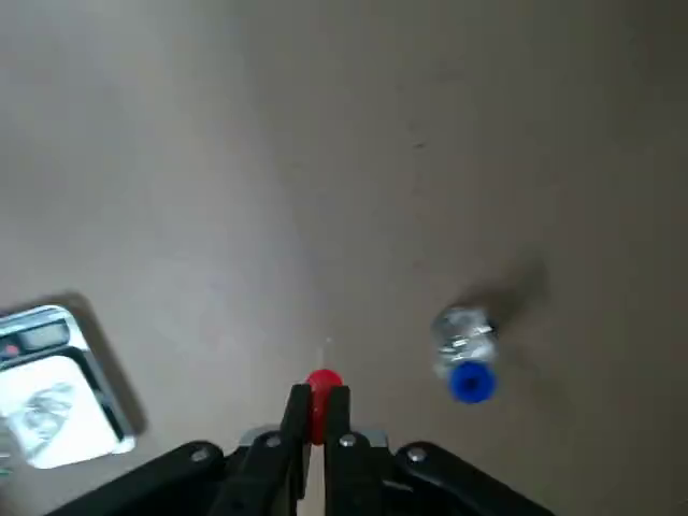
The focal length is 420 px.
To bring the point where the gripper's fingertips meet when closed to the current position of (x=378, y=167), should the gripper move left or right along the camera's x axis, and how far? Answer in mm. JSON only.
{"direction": "right", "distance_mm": 41}

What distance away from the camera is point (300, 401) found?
0.135m

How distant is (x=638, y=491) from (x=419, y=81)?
507mm

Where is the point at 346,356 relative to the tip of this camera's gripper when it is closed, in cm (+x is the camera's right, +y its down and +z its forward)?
(1.0, 5.2, 30.5)

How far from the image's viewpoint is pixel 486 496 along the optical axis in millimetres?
86

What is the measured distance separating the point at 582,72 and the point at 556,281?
0.625 ft

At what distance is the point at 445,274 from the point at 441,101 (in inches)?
6.51

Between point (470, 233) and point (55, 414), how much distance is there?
1.704 ft

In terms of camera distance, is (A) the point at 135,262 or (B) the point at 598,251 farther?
(A) the point at 135,262

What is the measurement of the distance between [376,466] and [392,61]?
1.165 ft

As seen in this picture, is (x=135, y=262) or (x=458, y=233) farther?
(x=135, y=262)

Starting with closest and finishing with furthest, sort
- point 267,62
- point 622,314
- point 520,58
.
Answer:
1. point 520,58
2. point 267,62
3. point 622,314

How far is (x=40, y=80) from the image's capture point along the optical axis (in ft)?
1.354

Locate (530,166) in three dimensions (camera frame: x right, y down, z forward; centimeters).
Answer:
(17.1, -8.7, 38.2)

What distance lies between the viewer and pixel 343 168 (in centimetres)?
40.3

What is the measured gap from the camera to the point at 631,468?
18.10 inches

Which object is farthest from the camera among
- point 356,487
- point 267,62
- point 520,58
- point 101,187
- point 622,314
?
point 101,187

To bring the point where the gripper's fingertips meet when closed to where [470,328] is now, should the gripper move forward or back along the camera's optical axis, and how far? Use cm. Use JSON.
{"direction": "forward", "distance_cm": 23.6}

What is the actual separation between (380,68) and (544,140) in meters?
0.162

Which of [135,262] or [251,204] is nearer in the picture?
[251,204]

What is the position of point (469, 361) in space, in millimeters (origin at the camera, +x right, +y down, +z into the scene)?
(102, 84, 342)

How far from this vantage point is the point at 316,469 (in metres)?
0.511

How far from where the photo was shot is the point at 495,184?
390 millimetres

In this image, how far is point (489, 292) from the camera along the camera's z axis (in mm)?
421

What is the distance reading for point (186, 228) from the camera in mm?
440

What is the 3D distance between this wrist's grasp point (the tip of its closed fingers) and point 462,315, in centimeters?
28.8

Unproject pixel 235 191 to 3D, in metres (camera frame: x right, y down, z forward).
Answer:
(-0.111, -0.069, 0.423)
